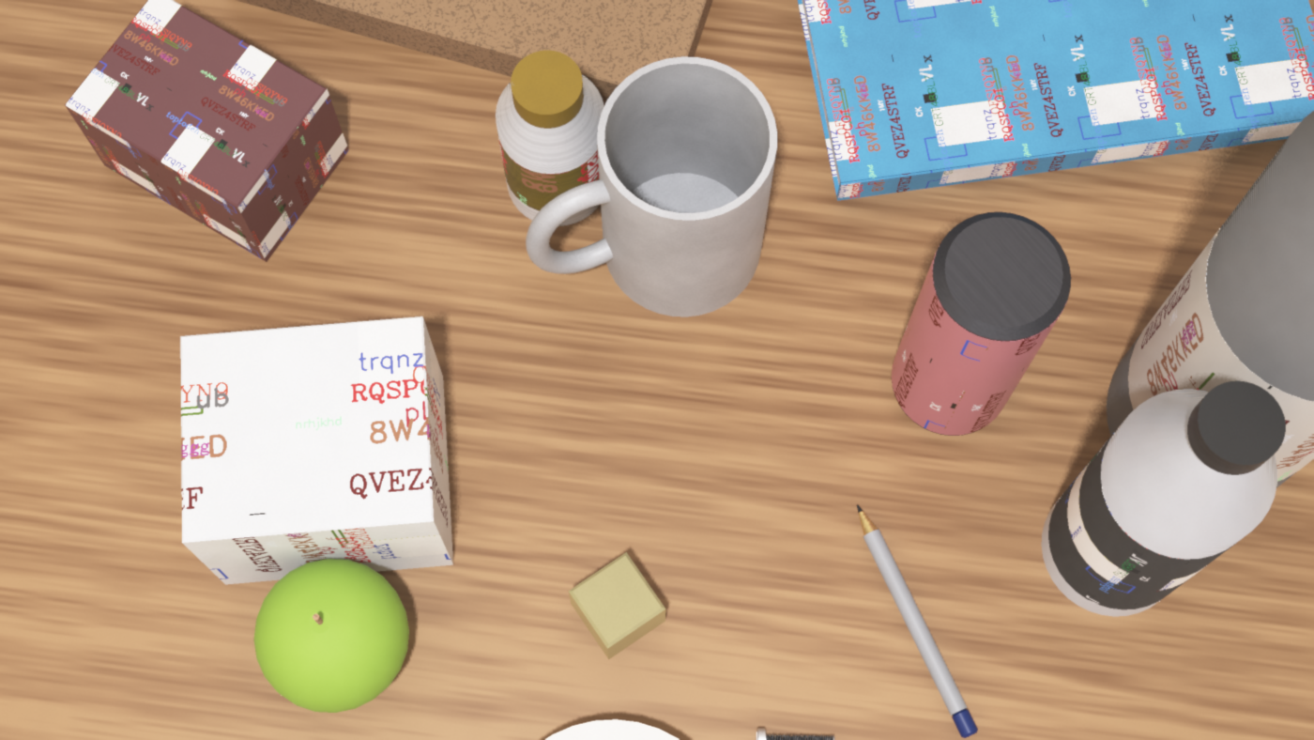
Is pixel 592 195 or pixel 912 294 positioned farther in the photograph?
pixel 912 294

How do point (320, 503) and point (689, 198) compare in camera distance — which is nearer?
point (320, 503)

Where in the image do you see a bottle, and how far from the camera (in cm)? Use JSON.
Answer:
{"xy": [1165, 497], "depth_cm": 66.0}

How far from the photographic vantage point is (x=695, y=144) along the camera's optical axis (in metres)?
0.82

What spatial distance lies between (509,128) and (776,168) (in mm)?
142

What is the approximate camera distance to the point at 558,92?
764 mm

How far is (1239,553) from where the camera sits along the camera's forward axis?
0.80 meters

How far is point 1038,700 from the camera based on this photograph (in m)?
0.78

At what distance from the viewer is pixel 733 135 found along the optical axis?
800 mm

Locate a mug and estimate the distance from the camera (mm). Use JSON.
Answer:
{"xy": [678, 165], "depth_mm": 847}

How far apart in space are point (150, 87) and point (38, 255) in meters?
0.10

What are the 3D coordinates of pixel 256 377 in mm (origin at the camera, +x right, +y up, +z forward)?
(-162, -3, 742)

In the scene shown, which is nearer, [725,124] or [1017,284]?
[1017,284]

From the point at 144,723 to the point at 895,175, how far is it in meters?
0.41

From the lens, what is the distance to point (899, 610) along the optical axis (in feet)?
2.59

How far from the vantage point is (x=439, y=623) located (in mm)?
791

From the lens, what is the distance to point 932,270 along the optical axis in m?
0.70

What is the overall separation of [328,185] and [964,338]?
319 mm

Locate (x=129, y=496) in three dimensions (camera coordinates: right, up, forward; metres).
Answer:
(-0.232, -0.056, 0.808)
